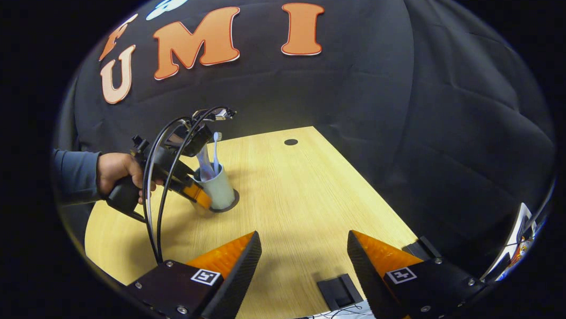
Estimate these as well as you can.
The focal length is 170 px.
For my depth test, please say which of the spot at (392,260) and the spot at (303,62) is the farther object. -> the spot at (303,62)
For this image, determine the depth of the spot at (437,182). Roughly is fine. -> ~495 millimeters
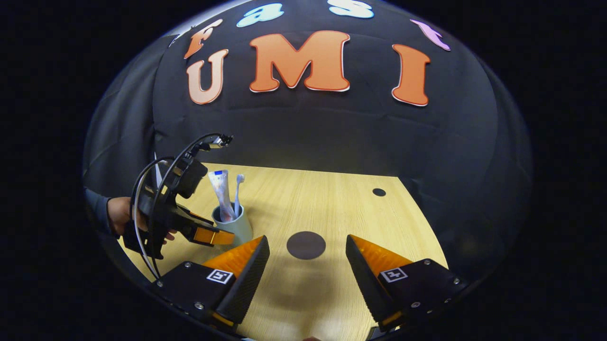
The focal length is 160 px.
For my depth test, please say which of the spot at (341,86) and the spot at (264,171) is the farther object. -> the spot at (264,171)
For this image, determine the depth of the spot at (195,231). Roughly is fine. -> ~184 millimeters
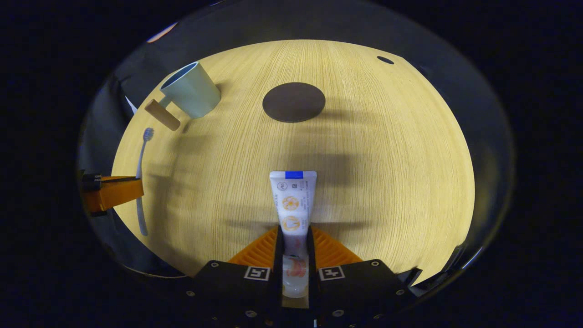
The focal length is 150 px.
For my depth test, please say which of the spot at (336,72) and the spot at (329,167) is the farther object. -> the spot at (336,72)
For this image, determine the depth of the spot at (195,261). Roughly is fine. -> ~120 millimeters
